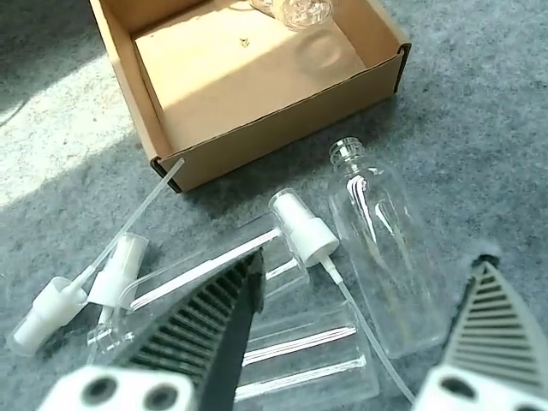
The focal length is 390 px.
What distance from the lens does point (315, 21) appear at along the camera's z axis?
0.898ft

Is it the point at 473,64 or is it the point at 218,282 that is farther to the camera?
the point at 473,64

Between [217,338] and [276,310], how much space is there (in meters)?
0.12

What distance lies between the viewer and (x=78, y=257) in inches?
9.22

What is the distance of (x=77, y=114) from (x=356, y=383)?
0.25m

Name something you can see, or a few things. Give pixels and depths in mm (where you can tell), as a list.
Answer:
- box floor [239,77]: 266 mm
- topless clear bottle [377,248]

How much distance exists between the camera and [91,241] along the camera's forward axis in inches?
9.34

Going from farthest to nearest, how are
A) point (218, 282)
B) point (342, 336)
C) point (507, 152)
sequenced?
point (507, 152)
point (342, 336)
point (218, 282)

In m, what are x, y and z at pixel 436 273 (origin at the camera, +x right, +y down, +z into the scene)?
(0.084, 0.035, 0.201)

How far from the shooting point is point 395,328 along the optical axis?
19.4cm

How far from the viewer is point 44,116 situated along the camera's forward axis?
0.920 feet

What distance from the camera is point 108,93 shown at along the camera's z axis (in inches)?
11.00

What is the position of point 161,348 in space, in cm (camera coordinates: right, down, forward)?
(-2.6, 3.3, 8.9)

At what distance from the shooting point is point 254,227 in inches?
8.84

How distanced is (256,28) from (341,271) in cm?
18.5

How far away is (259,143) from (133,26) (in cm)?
15.3

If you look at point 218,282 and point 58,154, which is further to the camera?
point 58,154

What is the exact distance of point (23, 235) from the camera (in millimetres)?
246
